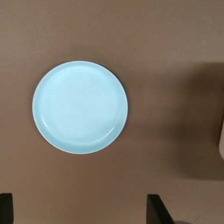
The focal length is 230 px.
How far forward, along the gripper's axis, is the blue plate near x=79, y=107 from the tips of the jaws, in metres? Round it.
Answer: 0.30 m
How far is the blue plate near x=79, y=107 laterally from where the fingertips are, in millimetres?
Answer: left by 19 mm
